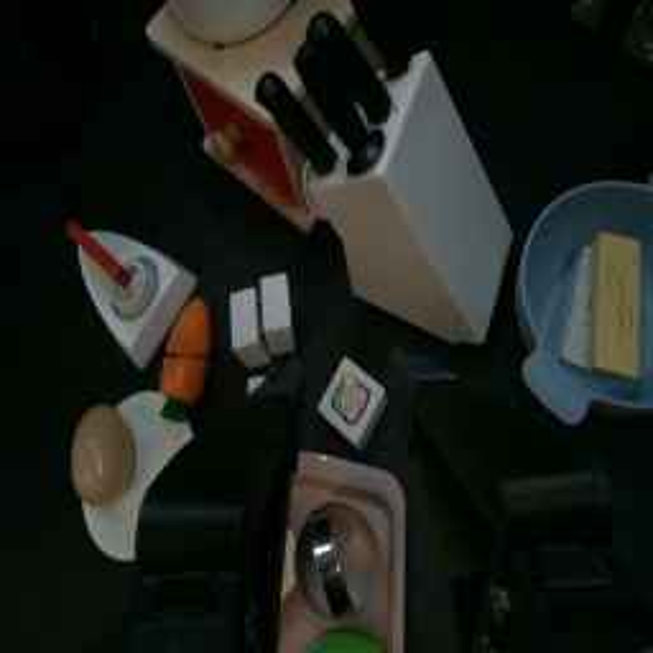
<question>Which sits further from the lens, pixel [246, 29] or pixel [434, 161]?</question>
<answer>Pixel [246, 29] lies farther out.</answer>
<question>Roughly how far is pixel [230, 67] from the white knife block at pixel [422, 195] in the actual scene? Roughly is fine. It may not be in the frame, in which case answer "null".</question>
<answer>Estimated: 167 mm.</answer>
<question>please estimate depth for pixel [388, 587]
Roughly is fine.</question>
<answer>It's about 279 mm away.</answer>
